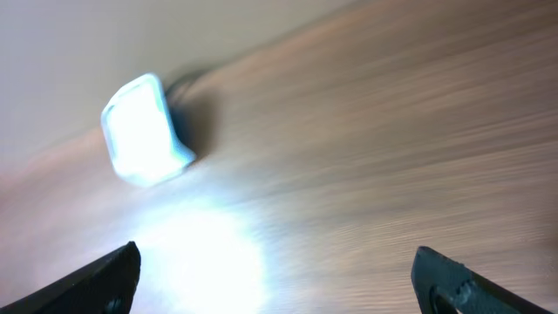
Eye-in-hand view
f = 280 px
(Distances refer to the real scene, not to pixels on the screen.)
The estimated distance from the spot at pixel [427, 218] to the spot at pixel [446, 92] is 139 mm.
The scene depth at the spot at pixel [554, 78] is 270 mm.
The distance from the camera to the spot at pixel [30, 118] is 519 mm.
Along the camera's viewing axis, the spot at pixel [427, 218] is 280 mm out.
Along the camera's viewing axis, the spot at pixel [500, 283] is 243 mm out.
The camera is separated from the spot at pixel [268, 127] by 390 mm.
